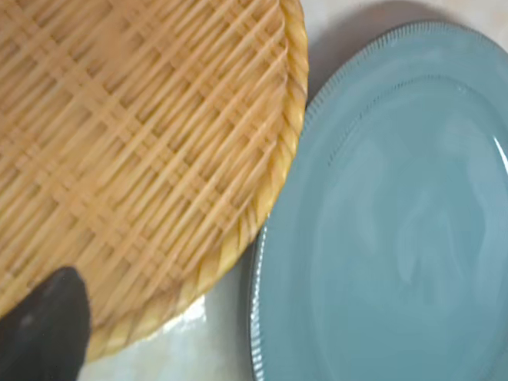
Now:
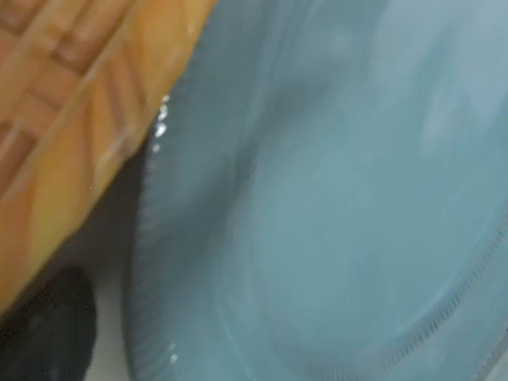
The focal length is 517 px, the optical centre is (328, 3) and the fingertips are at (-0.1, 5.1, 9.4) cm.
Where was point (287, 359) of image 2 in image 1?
out of view
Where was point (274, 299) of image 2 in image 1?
[321, 347]
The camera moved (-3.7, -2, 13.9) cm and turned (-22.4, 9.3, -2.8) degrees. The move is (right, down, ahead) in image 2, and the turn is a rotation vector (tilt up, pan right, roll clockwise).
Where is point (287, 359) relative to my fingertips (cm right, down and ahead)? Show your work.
Match in image 1: out of view, so can't triangulate
Depth: about 12.5 cm
Right of the camera: about -1.0 cm
Down from the camera: about 8.1 cm
From the fingertips = (right, down, depth) - fingertips = (-1.0, 8.1, 12.5) - (-0.1, 5.1, 9.4) = (-0.9, 3.0, 3.1) cm
Is that point where the fingertips would close? no
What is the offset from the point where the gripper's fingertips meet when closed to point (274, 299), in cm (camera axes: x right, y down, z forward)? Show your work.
Match in image 1: (321, 347)
Lens distortion: small, but non-square pixels can throw off triangulation
Depth: about 12.0 cm
Right of the camera: about -1.2 cm
Down from the camera: about 6.4 cm
From the fingertips = (right, down, depth) - fingertips = (-1.2, 6.4, 12.0) - (-0.1, 5.1, 9.4) = (-1.1, 1.3, 2.6) cm
Is that point where the fingertips would close? no
